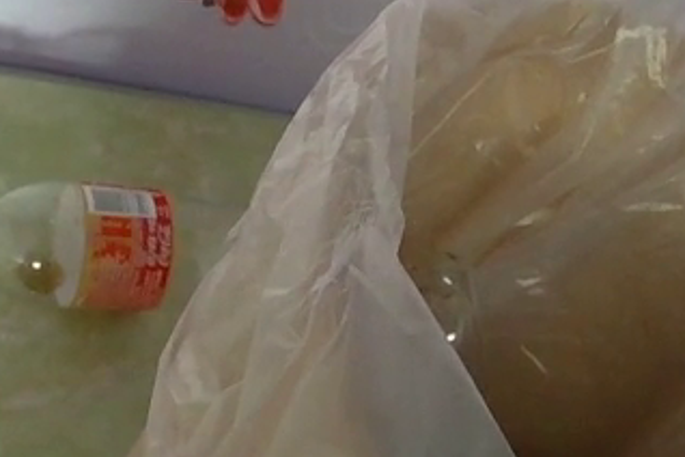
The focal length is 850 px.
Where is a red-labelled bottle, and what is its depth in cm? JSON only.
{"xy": [91, 244], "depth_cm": 39.0}
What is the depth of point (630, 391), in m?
0.29
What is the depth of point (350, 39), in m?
0.57
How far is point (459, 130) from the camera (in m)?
0.22
